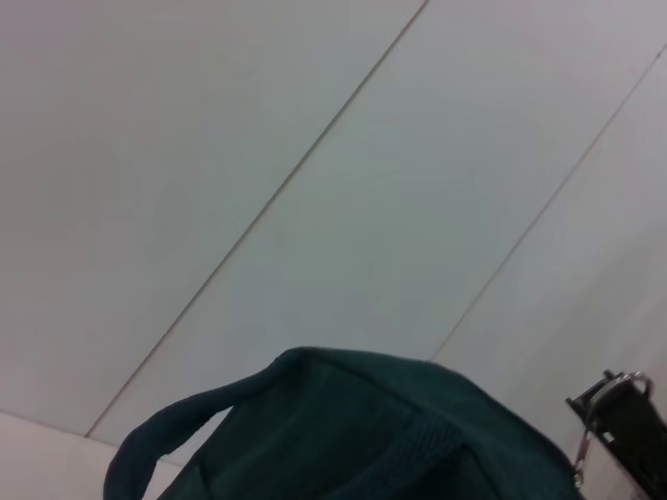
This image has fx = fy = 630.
Quick one: pixel (326, 20) or pixel (360, 334), which is farther out from the camera?
=> Pixel (360, 334) is further.
pixel (176, 151) vs pixel (378, 123), which is further away
=> pixel (378, 123)
Tell me the distance from the viewpoint to pixel (283, 28).
=> The depth is 488 millimeters.
Camera distance of pixel (21, 301)?
=> Somewhere near 453 millimeters.
What distance separates pixel (78, 153) from the camera?
=> 434 millimeters or so.
What distance is there between pixel (21, 301) and pixel (360, 334)?
=> It's about 363 millimeters.
What's the length of the vector from pixel (326, 20) to pixel (176, 151)?
=> Straight line: 159 millimeters.
How much is the distance from pixel (283, 28) to pixel (78, 153)?
=> They're about 179 millimeters apart.
